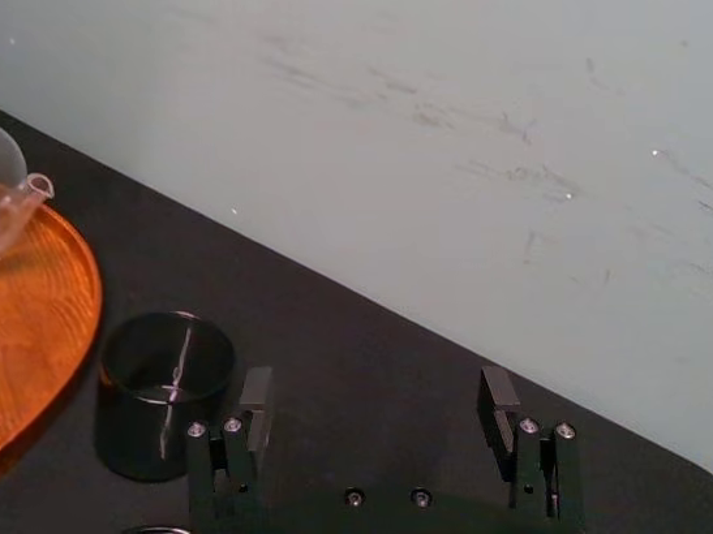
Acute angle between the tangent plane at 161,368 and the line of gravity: 2°
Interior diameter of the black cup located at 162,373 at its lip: 6.2 cm
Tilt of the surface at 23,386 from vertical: 89°
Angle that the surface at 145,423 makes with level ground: 89°
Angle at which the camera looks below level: 30°
